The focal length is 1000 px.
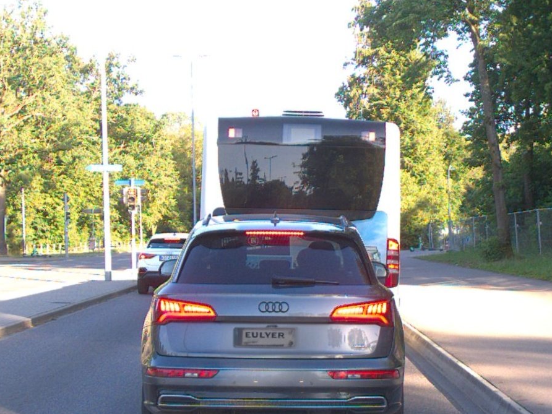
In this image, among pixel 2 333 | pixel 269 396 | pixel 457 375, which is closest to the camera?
pixel 269 396

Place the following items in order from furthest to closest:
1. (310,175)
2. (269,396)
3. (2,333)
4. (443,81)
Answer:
1. (443,81)
2. (2,333)
3. (310,175)
4. (269,396)

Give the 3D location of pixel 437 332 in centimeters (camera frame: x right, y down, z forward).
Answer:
(224, 165, 1379)

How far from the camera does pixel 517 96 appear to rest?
4468 centimetres

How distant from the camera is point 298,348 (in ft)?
21.3

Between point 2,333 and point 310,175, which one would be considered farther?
point 2,333

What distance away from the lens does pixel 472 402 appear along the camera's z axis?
9200mm

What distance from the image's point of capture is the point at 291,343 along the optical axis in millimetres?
6526

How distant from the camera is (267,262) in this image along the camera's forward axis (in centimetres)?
671

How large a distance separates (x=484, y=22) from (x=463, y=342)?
27.2m

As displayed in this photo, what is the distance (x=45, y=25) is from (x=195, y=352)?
201 feet

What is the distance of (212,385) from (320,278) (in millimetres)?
986

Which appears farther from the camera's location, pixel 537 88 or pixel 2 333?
pixel 537 88

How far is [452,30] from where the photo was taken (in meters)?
40.3

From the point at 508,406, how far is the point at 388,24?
32.1 meters

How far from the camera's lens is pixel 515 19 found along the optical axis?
40838 mm

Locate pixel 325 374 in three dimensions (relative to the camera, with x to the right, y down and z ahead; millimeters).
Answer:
(325, 1039, 6459)

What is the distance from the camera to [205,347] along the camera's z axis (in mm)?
6468

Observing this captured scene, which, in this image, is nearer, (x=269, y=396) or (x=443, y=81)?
(x=269, y=396)

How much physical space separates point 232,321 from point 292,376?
20.4 inches

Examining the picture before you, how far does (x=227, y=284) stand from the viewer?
661 centimetres

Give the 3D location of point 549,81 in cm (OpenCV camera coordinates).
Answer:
(1091, -477, 3958)

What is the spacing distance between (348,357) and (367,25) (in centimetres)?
3770
